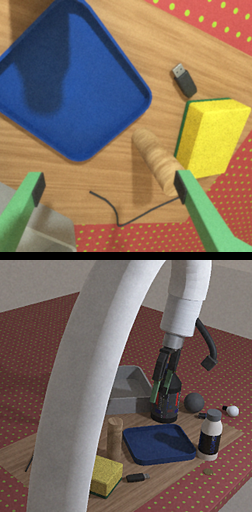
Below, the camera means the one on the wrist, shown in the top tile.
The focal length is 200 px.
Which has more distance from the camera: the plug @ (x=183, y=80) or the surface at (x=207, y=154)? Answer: the surface at (x=207, y=154)
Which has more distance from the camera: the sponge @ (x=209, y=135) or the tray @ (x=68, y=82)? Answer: the sponge
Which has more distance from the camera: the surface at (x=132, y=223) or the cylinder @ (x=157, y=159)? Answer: the surface at (x=132, y=223)
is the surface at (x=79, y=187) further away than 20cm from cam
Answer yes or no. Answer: yes
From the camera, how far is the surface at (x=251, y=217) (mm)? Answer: Roughly 508mm from the viewpoint.
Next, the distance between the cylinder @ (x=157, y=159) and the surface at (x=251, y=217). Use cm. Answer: Approximately 45.5cm.
